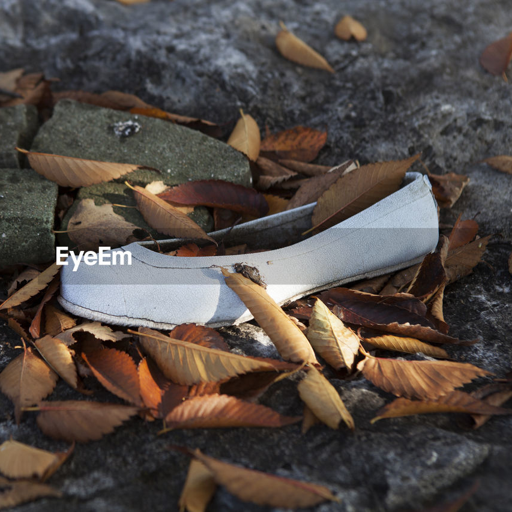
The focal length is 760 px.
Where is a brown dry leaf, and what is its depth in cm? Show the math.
Pixel: (263, 485)
Edge pixels: (191, 454), (339, 500)
Size in pixels = sqrt((339 - 191)**2 + (500 - 454)**2) = 155 px
True size ~ 7.3 cm
Depth = focal length * true size / size in pixels = 760 * 7.3 / 155 = 35.8 cm
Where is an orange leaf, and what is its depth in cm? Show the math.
Pixel: (81, 419)
Edge pixels: (35, 421), (136, 413)
Size in pixels = sqrt((136 - 35)**2 + (421 - 413)**2) = 101 px
True size ~ 5.3 cm
Depth = focal length * true size / size in pixels = 760 * 5.3 / 101 = 39.9 cm
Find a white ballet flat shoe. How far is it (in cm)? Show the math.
Pixel: (277, 268)
Edge pixels: (62, 304), (436, 221)
Size in pixels = sqrt((436 - 62)**2 + (304 - 221)**2) = 383 px
True size ~ 24.1 cm
Depth = focal length * true size / size in pixels = 760 * 24.1 / 383 = 47.8 cm
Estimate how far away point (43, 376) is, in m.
0.43
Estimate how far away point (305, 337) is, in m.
0.43
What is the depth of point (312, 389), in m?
0.41
